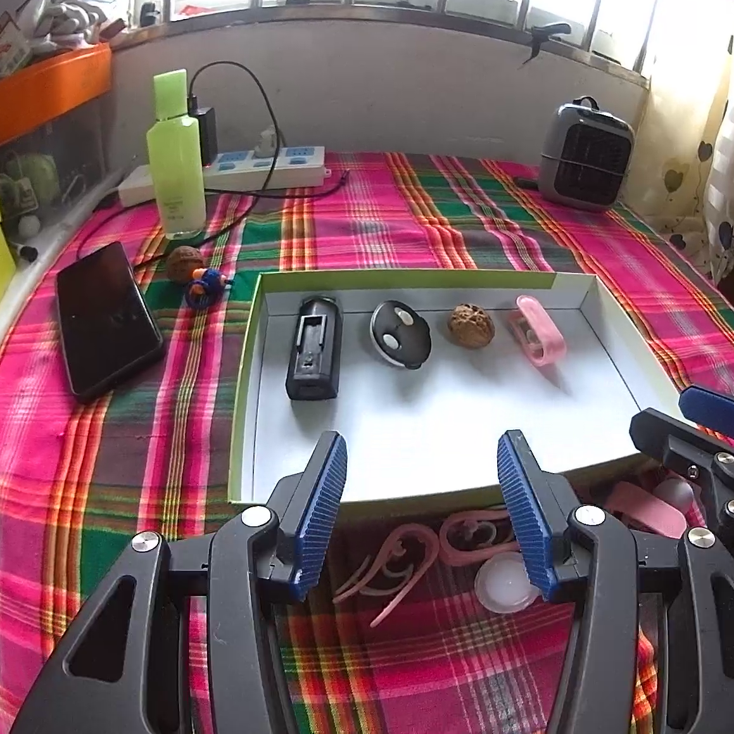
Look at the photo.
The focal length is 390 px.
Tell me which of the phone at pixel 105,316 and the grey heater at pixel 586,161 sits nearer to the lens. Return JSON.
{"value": "phone"}

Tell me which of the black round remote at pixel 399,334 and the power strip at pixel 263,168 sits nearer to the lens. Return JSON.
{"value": "black round remote"}

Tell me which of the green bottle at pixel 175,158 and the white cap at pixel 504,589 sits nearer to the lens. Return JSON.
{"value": "white cap"}

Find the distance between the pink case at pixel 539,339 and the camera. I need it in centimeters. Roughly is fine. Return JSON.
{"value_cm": 24}

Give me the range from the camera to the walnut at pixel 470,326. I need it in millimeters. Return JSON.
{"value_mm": 235}

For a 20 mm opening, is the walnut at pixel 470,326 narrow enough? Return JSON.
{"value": false}

